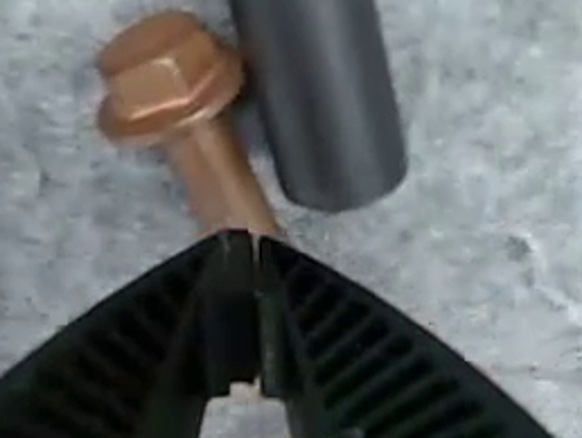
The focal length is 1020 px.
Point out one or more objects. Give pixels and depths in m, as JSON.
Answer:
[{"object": "copper bolt", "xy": [181, 98], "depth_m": 0.129}, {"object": "dark sleeve", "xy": [316, 66], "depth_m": 0.126}]

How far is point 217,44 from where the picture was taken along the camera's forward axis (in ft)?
0.438

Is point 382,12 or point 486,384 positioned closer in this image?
point 486,384

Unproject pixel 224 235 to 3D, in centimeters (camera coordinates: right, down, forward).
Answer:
(-0.9, 0.2, 13.6)

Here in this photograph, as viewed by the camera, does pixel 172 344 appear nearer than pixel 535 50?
Yes

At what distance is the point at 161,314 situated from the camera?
0.119 metres

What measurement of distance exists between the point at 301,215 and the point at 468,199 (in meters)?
0.025

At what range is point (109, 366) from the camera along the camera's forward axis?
4.19 inches

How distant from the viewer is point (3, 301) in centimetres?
16.9

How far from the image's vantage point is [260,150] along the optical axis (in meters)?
0.150

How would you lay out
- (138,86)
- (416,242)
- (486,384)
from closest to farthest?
1. (486,384)
2. (138,86)
3. (416,242)

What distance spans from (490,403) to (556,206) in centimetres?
6.2

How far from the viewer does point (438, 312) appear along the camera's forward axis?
0.168 m

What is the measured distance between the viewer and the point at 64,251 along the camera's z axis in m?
0.163

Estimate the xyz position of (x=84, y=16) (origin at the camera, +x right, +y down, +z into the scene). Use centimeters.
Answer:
(-2.9, -2.8, 13.9)

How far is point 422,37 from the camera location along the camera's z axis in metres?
0.140

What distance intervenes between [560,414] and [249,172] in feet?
0.237
